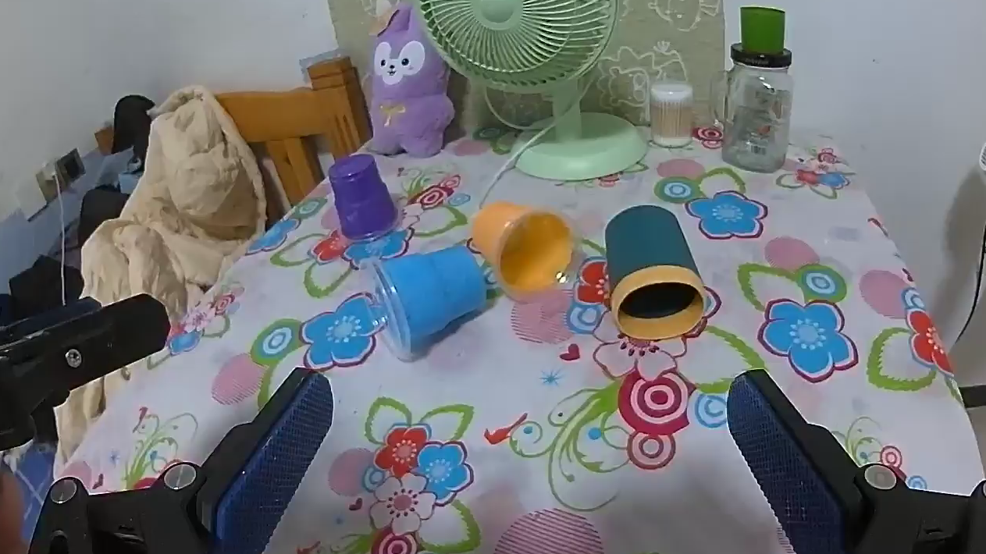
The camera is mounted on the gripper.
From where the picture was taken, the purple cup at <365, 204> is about 19.0 in away.
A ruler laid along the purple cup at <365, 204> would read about 3.6 in.
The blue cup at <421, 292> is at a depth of 13.0 in.
